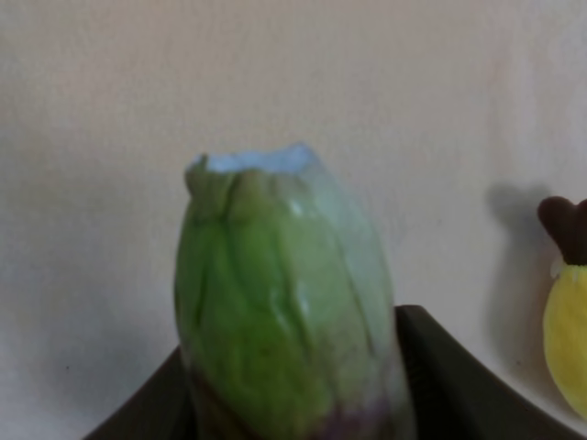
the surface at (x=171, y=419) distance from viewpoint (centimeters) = 7.9
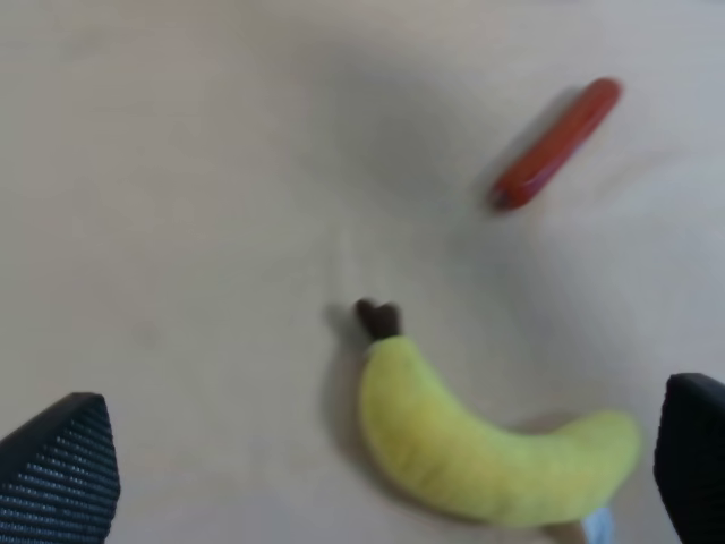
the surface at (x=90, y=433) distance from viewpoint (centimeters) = 11.1
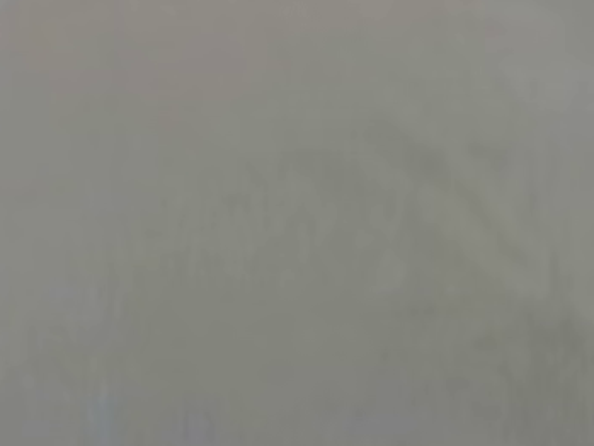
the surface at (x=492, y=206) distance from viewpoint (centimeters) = 45.0
